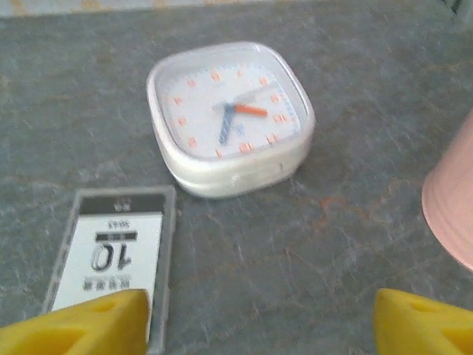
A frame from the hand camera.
Does the direction the gripper faces take it within 0.0094 meters of the white clock @ 231,114?
[a] No
[b] Yes
a

gripper pushed 0.2 meters where it points... still short of the white clock @ 231,114?
[a] Yes
[b] No
b

